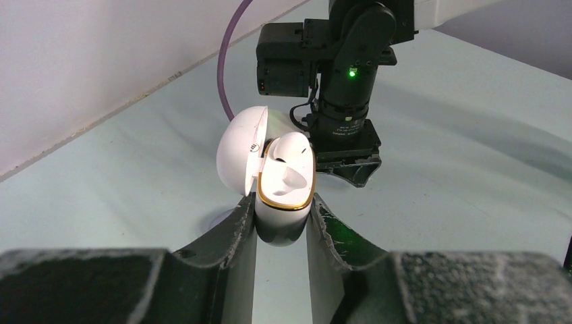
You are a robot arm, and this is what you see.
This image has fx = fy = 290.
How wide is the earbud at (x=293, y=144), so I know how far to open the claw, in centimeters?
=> 1.2
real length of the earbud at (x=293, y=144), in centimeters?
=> 1.8
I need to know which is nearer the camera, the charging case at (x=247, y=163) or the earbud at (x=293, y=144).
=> charging case
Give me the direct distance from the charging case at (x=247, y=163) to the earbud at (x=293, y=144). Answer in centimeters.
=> 3.1
